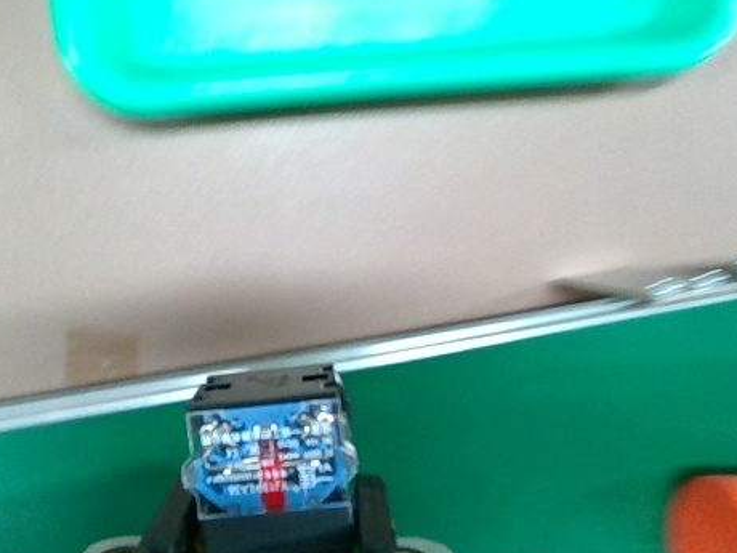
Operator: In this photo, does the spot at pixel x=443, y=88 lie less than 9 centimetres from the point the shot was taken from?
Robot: no
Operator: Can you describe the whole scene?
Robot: A black gripper at the bottom holds a small part with a clear case, a black end and a blue and red inside. Below it is a green surface with a silvery edge strip and part of an orange object at the lower right. Beyond the strip is a plain beige surface, with a bright green tray-like object at the top of the photo.
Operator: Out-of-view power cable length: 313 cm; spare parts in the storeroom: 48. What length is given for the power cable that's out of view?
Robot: The power cable's length is given as 313 cm.
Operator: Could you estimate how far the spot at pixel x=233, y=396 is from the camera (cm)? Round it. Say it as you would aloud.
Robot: fourteen centimetres
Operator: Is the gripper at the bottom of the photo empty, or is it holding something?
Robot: Holding something
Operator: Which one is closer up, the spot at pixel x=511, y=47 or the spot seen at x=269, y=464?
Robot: the spot seen at x=269, y=464
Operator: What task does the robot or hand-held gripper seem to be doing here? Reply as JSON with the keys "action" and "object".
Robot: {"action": "holding or moving with a gripper", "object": "small clear-cased electrical part with a blue and red inside"}
